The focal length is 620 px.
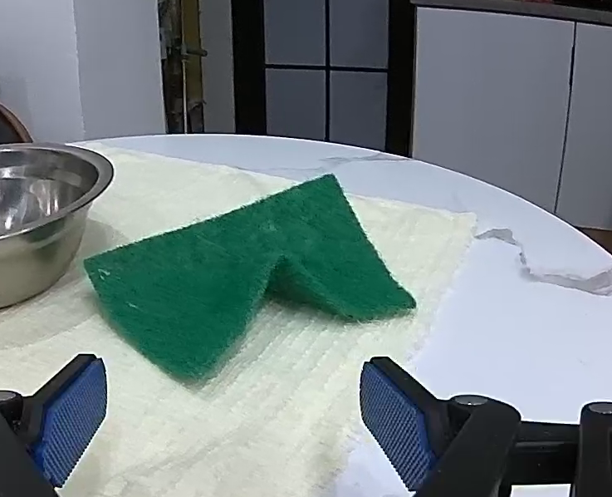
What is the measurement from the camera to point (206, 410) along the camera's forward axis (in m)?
0.221

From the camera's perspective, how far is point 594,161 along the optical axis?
1744mm

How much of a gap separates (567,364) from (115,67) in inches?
28.14

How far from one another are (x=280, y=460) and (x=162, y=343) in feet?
0.255

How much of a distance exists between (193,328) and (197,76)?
7.190ft

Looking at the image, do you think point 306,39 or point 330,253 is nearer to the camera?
point 330,253

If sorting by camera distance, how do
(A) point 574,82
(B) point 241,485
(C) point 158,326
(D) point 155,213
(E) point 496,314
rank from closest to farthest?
(B) point 241,485, (C) point 158,326, (E) point 496,314, (D) point 155,213, (A) point 574,82

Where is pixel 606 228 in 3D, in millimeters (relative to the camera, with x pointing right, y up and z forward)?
(975, 57, 1830)

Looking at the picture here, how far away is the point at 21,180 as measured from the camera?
337 millimetres

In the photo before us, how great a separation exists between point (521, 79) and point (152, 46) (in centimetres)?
119.3

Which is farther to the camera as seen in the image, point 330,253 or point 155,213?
point 155,213

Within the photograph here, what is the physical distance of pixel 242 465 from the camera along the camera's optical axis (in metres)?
0.196

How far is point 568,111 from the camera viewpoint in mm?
1695

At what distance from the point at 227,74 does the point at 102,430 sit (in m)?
2.257

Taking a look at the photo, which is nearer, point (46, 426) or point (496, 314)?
point (46, 426)

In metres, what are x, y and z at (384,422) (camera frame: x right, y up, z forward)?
(0.017, -0.036, 0.125)

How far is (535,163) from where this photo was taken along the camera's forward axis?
1.792 m

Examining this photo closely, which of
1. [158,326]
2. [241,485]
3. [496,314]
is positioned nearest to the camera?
[241,485]

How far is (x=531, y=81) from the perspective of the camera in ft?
5.508

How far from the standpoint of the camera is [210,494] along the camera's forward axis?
0.184m

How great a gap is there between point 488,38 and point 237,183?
4.790 feet

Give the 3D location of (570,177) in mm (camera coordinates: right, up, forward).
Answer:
(822, 211, 1786)

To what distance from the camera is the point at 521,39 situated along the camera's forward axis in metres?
1.629
